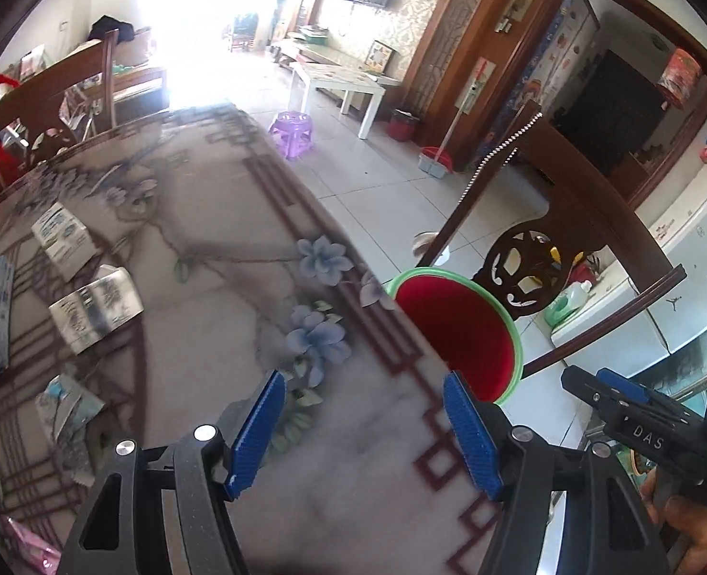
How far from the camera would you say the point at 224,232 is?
297mm

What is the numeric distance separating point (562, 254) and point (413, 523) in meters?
0.481

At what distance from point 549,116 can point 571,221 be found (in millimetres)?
3106

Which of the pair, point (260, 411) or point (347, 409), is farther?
point (347, 409)

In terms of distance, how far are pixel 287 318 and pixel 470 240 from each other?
63.80 inches

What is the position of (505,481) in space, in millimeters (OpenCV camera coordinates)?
(39, 50, 57)

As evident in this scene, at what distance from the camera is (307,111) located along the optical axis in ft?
5.661

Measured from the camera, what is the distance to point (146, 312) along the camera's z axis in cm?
22.4

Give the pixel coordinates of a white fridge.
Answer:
(690, 267)

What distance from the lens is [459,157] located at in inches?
78.79

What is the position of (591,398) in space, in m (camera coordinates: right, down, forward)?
(0.153, 0.069, 0.133)

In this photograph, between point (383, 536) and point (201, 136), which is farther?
point (201, 136)

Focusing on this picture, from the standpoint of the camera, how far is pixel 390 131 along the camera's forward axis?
7.009 ft

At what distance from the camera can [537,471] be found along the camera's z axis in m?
0.053

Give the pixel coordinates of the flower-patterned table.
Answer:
(231,286)

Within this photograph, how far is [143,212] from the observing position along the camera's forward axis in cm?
28.2

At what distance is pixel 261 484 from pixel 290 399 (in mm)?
74

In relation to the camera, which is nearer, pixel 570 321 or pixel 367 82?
pixel 570 321

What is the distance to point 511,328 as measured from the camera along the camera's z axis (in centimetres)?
43.0

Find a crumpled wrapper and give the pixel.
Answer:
(66, 406)

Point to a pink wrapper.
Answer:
[30,549]
